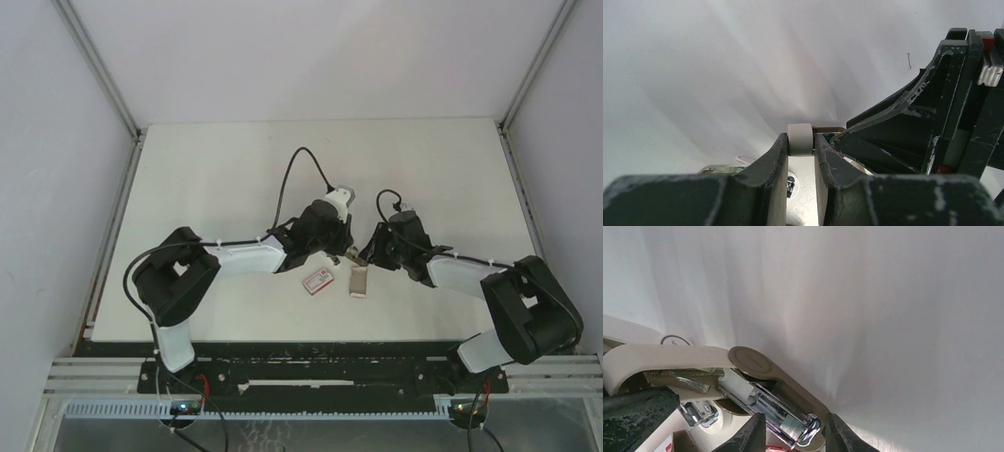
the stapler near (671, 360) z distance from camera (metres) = 0.121
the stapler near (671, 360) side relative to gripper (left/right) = left
